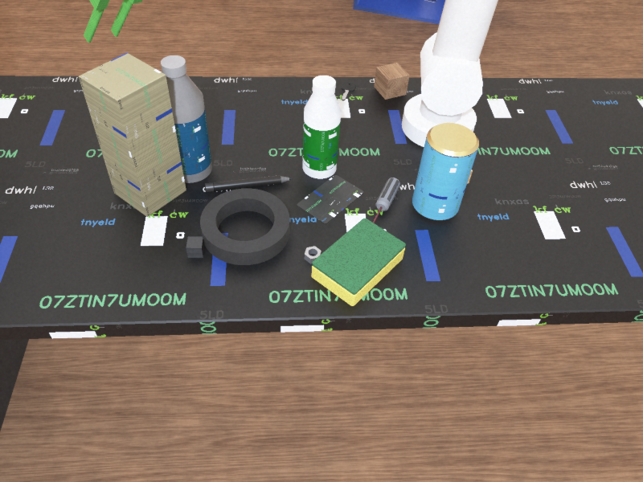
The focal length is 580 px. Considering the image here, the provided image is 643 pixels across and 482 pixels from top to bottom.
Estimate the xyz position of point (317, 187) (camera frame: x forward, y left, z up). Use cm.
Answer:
(83.9, 0.5, 7.7)

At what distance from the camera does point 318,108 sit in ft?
2.517

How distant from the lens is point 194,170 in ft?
2.686

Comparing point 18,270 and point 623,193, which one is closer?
point 18,270

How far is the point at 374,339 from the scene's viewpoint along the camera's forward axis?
1.507 meters

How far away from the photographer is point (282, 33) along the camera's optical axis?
2490 millimetres

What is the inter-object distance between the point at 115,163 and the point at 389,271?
37.6 centimetres

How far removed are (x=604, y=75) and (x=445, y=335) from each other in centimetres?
150.4

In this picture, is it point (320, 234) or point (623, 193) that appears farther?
point (623, 193)

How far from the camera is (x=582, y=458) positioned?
132.5cm

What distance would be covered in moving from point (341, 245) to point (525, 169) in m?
0.343

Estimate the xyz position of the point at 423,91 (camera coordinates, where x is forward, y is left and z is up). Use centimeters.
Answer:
(83.5, -14.6, 21.4)

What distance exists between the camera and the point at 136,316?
682 millimetres

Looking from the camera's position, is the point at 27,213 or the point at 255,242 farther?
the point at 27,213

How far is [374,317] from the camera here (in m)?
0.697

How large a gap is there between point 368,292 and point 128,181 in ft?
1.116

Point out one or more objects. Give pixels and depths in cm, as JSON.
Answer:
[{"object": "box", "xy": [135, 131], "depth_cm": 68.9}, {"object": "marker", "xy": [245, 183], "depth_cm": 82.2}, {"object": "bottle", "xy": [321, 129], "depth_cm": 78.4}, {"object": "sponge", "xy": [358, 261], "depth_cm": 71.3}]

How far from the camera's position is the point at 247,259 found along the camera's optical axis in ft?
2.396
